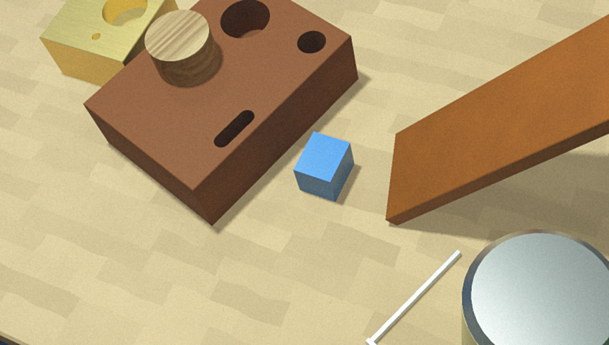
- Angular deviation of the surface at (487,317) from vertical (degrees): 90 degrees
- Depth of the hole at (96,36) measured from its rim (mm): 4 millimetres
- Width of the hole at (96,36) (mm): 6 millimetres
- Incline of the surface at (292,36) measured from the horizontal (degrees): 0 degrees
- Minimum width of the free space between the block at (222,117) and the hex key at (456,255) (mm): 125 millimetres
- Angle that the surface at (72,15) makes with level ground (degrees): 0 degrees
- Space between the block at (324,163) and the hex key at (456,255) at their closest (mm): 77 millimetres
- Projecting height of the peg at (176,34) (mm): 26 millimetres
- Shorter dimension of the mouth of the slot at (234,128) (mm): 10 millimetres
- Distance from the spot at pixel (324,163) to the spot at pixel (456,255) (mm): 95 millimetres
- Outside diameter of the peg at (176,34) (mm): 41 millimetres
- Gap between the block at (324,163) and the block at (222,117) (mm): 18 millimetres
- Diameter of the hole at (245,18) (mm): 34 millimetres
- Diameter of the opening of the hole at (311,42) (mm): 19 millimetres
